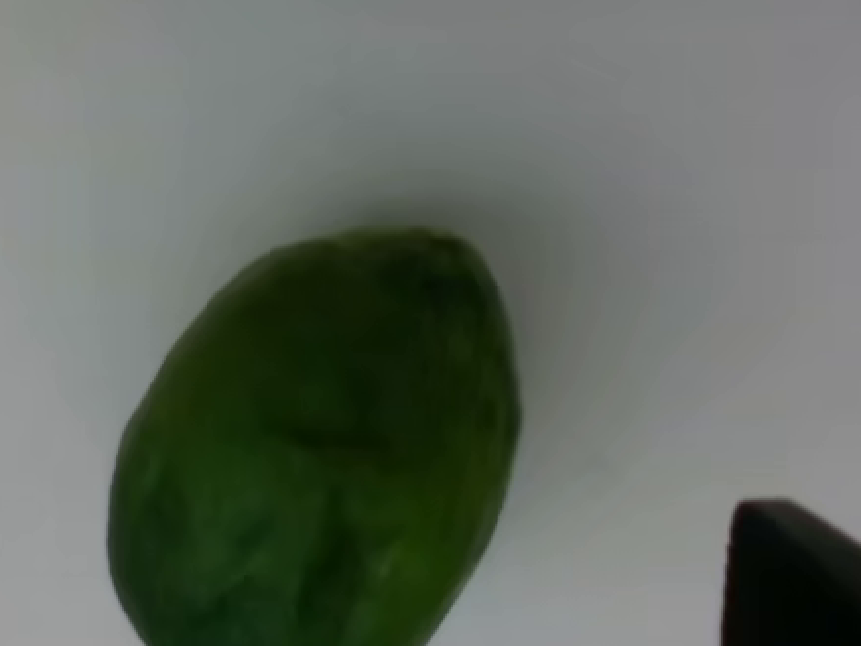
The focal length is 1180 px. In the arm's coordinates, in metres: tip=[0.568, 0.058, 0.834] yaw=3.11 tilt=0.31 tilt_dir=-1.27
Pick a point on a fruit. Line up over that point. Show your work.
Fruit: pixel (316, 459)
Spot straight below the gripper: (334, 469)
Gap right in the image ≈ -0.002 m
Gap up in the image ≈ 0.001 m
Image right, in the arm's axes = (cos(yaw), sin(yaw)) = (cos(3.11), sin(3.11)) = (-1.000, 0.032)
Image up, in the arm's axes = (-sin(yaw), cos(yaw)) = (-0.032, -1.000)
Move = gap right × image right + gap up × image up = -0.002 × (-1.000, 0.032) + 0.001 × (-0.032, -1.000) = (0.002, -0.001) m
New position = tip + move = (0.568, 0.058) + (0.002, -0.001) = (0.570, 0.057) m
Length of the move = √(0.002² + (-0.001)²) = 0.002 m
Lined up to begin with (within 0.02 m)? 0.002 < 0.02, so yes
